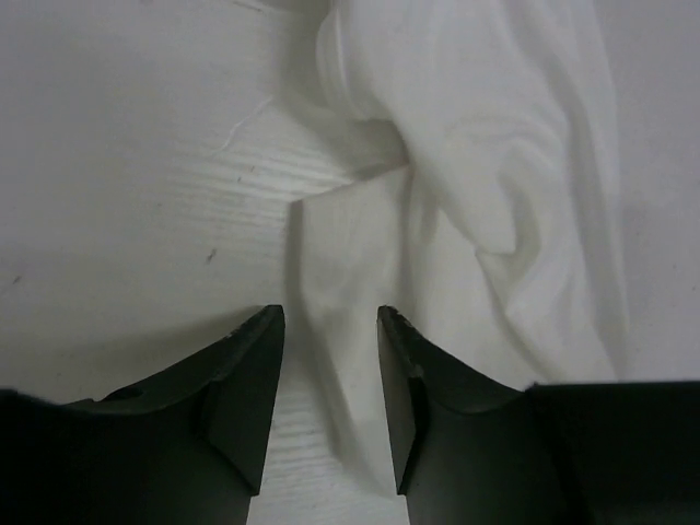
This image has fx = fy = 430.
Which object has the greater depth, the spot at pixel <627, 190> or the white fabric at <350, 275>?
=> the spot at pixel <627, 190>
Could you check if the spot at pixel <408, 22> is closer to the camera than 0.4 m? Reply YES or NO.
=> YES
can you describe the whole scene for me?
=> a white cloth lies bunched and folded on a pale, slightly marked surface, with a flatter part stretching down toward the bottom. two dark gripper fingers reach in from the bottom corners, open over the cloth's edge. the lighting is dim and everything besides the gripper is whitish or grey.
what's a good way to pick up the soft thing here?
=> pinch a fold or edge gently
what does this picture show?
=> a crumpled piece of white fabric lying on a pale surface, with two dark gripper fingers at the bottom of the view.
